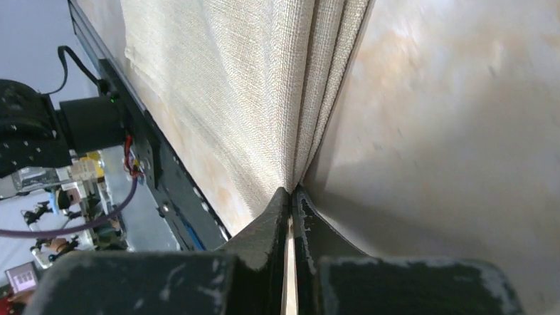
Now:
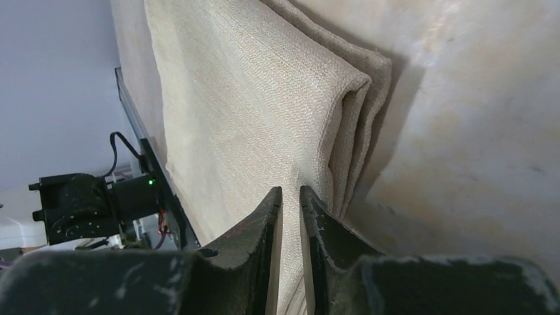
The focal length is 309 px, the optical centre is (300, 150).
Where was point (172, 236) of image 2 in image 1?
[145, 175]
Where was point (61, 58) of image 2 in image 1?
out of view
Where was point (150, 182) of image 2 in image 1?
[112, 101]
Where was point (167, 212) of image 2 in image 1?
[136, 139]
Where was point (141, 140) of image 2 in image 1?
[99, 62]
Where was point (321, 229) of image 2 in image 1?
on the gripper
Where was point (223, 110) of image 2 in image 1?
out of view
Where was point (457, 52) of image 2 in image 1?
out of view
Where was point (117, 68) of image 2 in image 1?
out of view
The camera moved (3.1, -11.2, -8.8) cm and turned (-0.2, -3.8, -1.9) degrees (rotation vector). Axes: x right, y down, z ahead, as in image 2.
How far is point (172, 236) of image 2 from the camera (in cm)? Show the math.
In image 1: (145, 175)
Lens distortion: small
Corrected for the turn = (145, 175) rotated by (0.2, 3.8, 1.9) degrees = (169, 169)
Disparity in y = 169 - 236 = -67 px
Pixels from centre = 169 - 150 = 19 px
Depth = (focal length * move down - pixels from centre * move ahead) / disparity = (309 * (-11.2) - 19 * (-8.8)) / (-67) = (-3460.8 - (-167.2)) / (-67) = -3293.6 / (-67) = 49.2 cm
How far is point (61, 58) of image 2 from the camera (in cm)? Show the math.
In image 1: out of view, so can't triangulate
Estimated depth ~ 55.8 cm
